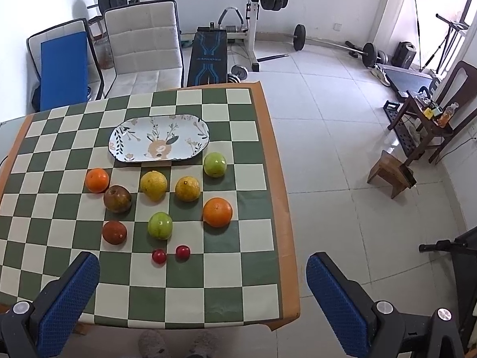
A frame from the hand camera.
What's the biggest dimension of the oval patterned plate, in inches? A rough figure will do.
about 11 in
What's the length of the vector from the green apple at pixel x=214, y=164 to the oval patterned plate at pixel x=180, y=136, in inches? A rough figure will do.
about 6 in
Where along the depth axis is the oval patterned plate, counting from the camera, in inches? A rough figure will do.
about 26 in
